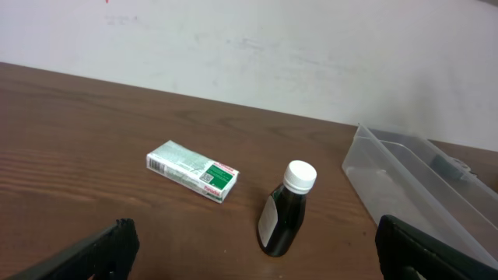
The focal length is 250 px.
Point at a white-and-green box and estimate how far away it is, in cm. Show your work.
Location: (206, 176)
Edge pixels: (154, 150), (230, 188)
Span in pixels = √((230 - 154)² + (188 - 150)²) = 85 px
Physical span ≈ 12.1 cm
Distance = focal length × physical span / span in pixels = 250 × 12.1 / 85 = 35.6 cm
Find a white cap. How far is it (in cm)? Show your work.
Location: (299, 177)
Edge pixels: (292, 191), (307, 162)
Span in pixels = √((307 - 292)² + (191 - 162)²) = 33 px
Physical span ≈ 3.4 cm
Distance = focal length × physical span / span in pixels = 250 × 3.4 / 33 = 25.8 cm
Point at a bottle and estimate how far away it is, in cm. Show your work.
Location: (282, 215)
Edge pixels: (267, 201), (303, 215)
Span in pixels = √((303 - 267)² + (215 - 201)²) = 39 px
Physical span ≈ 4.2 cm
Distance = focal length × physical span / span in pixels = 250 × 4.2 / 39 = 26.9 cm
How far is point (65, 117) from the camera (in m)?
0.418
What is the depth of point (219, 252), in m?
0.278
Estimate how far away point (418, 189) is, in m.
0.306
